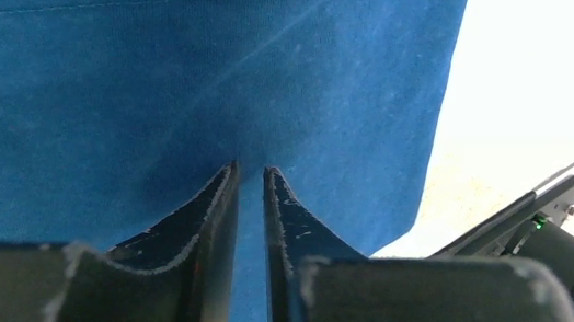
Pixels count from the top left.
the blue cloth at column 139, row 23 distance from viewpoint ... 11 cm
the blue cloth left/right of gripper ... Left
